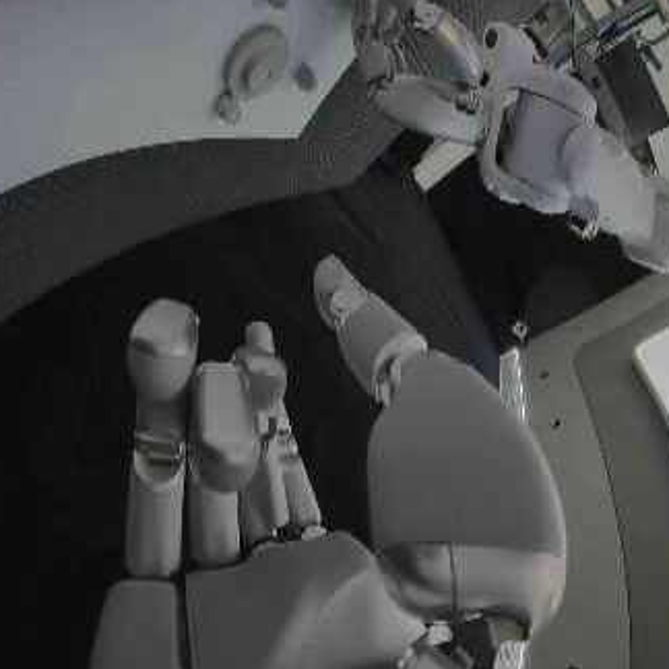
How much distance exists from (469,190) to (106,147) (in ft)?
9.067

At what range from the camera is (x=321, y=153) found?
0.469m

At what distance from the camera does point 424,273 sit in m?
1.914

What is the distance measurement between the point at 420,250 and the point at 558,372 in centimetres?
152.4

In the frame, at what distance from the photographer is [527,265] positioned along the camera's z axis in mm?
2323

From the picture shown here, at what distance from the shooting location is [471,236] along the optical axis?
8.074ft

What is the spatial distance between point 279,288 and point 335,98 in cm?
62.3

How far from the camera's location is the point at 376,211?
1.584 meters

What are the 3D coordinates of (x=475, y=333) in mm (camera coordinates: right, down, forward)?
(1364, -32, 2489)

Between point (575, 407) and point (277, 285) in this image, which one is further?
point (575, 407)

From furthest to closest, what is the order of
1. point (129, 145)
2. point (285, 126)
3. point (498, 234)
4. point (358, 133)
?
point (498, 234), point (358, 133), point (285, 126), point (129, 145)

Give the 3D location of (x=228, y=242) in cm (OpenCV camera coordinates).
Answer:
(-32.5, -23.4, 81.0)

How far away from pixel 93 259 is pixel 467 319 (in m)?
2.642

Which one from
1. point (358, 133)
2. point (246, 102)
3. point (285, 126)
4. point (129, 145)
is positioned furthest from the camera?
point (358, 133)

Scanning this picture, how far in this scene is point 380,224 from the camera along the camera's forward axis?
62.76 inches

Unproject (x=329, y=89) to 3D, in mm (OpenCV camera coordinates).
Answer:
(-5, -251, 309)

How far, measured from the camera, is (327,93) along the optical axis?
31.4 centimetres

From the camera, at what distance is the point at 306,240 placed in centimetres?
106.9

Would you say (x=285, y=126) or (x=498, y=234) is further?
(x=498, y=234)

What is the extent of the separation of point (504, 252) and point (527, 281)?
1.103ft

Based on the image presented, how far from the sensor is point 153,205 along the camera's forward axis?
0.251 meters

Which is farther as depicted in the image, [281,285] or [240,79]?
[281,285]
